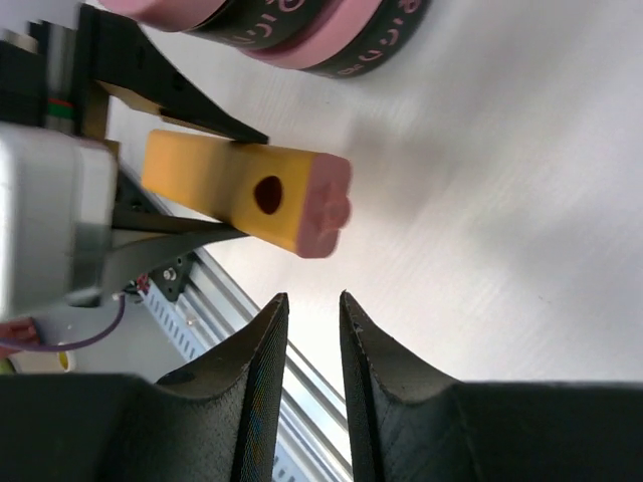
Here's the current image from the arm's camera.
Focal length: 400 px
additional distance the spot at pixel (70, 329) beyond the spot at pixel (143, 190):
0.167 metres
depth of the spot at pixel (257, 137):
0.225 metres
depth of the spot at pixel (115, 134):
0.481 metres
the spot at pixel (348, 173) observed depth:
0.195 metres
measured depth of the spot at pixel (253, 195):
0.210 metres
